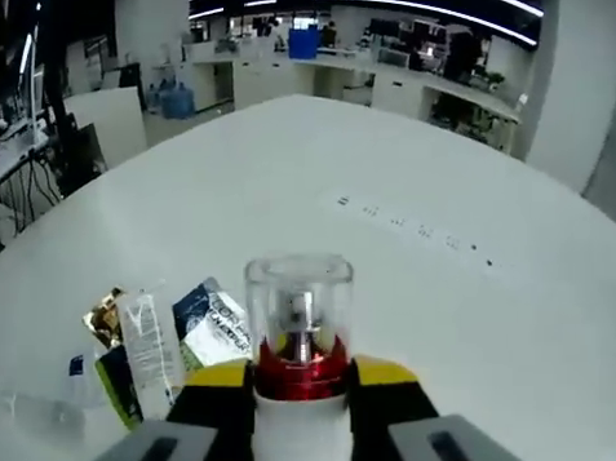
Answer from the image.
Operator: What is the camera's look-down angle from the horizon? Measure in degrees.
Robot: 41 degrees.
